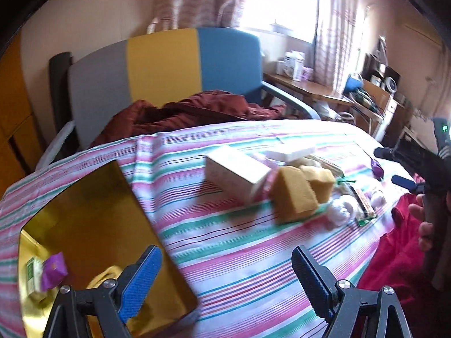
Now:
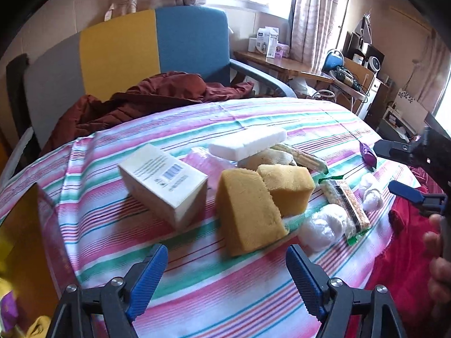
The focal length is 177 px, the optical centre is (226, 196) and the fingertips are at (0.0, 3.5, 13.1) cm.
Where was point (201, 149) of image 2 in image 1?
[259, 154]
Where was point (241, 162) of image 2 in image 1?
[288, 163]
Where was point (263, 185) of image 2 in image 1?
[304, 177]
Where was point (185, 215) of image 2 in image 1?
[255, 193]
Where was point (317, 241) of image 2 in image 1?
[337, 217]
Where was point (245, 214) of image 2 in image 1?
[295, 191]
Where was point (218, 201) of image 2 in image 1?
[273, 187]
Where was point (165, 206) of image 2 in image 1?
[246, 184]
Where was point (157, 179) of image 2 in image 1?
[240, 166]
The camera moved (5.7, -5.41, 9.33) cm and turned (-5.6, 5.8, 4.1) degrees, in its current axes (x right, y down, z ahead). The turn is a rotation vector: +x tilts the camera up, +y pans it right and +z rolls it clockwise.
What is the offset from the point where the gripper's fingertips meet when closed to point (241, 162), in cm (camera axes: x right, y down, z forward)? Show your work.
Same point in image 1: (288, 163)
Lens distortion: too large to triangulate
Estimated depth ≈ 23.0 cm
Right of the camera ≈ 2.0 cm
Down from the camera ≈ -4.6 cm
From the fingertips = (right, down, depth) - fingertips = (2.0, -4.6, 23.0) - (0.0, 3.5, 13.1) = (2.0, -8.1, 9.9) cm
Is that point where the fingertips would close? no
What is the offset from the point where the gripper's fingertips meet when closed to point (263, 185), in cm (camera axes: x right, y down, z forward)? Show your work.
Same point in image 1: (304, 177)
Lens distortion: too large to triangulate
Estimated depth ≈ 17.8 cm
Right of the camera = (x - centre x) × depth / focal length = (263 - 226) × 17.8 / 177 = 3.7 cm
Down from the camera = (y - centre y) × depth / focal length = (185 - 196) × 17.8 / 177 = -1.1 cm
From the fingertips = (right, down, depth) - fingertips = (3.7, -1.1, 17.8) - (0.0, 3.5, 13.1) = (3.7, -4.6, 4.7) cm
Is that point where the fingertips would close? no
